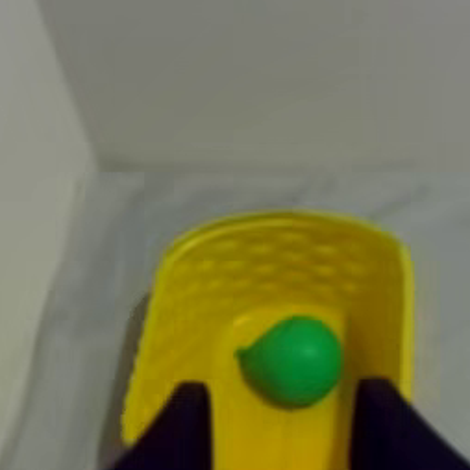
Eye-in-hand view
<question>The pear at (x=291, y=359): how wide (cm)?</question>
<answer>around 7.8 cm</answer>
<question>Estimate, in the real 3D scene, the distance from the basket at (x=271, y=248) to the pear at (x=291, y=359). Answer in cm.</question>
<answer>around 9.7 cm</answer>
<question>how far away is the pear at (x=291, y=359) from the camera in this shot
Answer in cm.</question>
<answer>around 55.8 cm</answer>
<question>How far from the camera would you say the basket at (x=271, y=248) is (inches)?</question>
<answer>around 23.5 in</answer>
